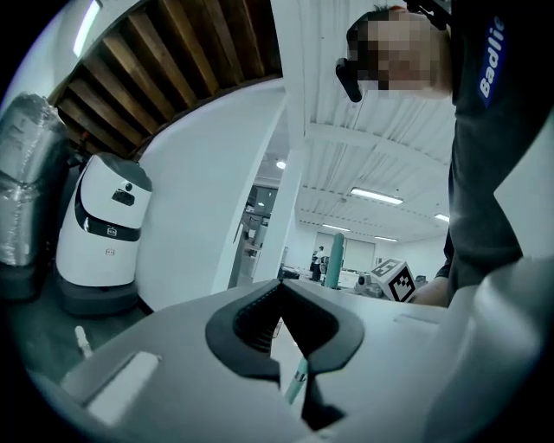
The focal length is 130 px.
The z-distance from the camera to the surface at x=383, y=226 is 13.3 ft.
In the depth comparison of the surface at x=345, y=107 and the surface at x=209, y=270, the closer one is the surface at x=209, y=270.
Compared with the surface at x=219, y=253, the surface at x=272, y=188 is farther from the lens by 23.3 ft.
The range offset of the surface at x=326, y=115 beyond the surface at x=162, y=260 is 2.3 ft.
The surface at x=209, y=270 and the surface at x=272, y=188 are 24.4 ft apart.
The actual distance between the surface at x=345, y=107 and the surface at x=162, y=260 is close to 7.8 ft.
